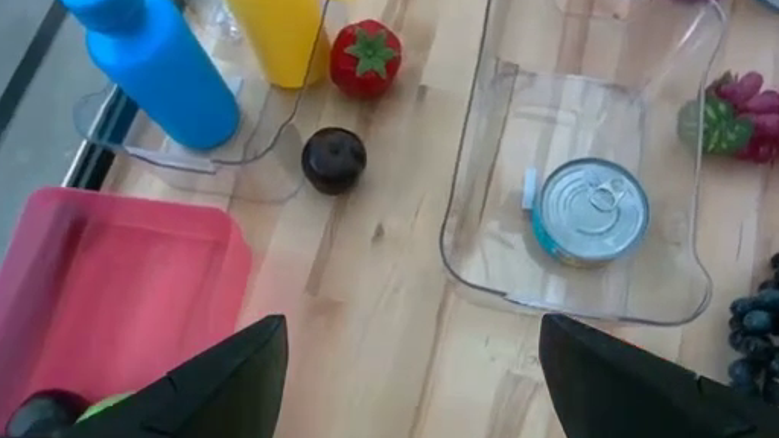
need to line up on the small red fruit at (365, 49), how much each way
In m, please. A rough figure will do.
left by 0.02 meters, up by 0.07 meters
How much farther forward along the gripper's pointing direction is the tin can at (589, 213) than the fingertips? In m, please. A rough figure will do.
0.28 meters
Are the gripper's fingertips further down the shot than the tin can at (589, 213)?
yes
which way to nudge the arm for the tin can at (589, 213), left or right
right
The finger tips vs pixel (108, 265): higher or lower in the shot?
lower
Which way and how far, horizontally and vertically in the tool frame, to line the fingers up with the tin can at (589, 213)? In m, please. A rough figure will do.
right by 0.16 meters, down by 0.05 meters
